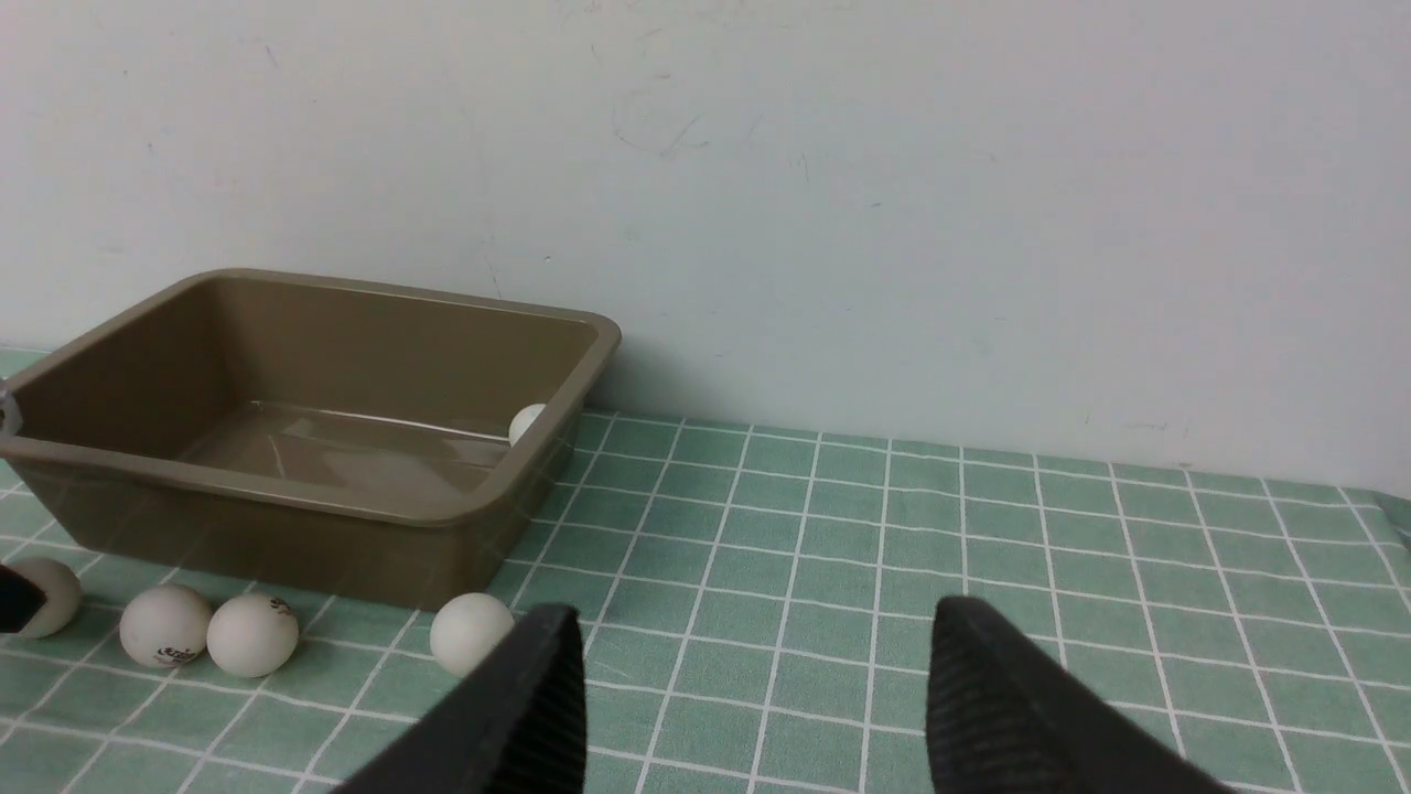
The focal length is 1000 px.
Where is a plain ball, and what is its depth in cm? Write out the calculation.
Pixel: (472, 624)
Edge pixels: (436, 660), (496, 600)
Size in pixels = √((496 - 436)² + (660 - 600)²) = 85 px
True size ≈ 3.9 cm
Depth = focal length × true size / size in pixels = 1000 × 3.9 / 85 = 45.9 cm
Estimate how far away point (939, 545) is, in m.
0.590
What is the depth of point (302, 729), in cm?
46.3
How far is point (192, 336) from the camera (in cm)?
66.8
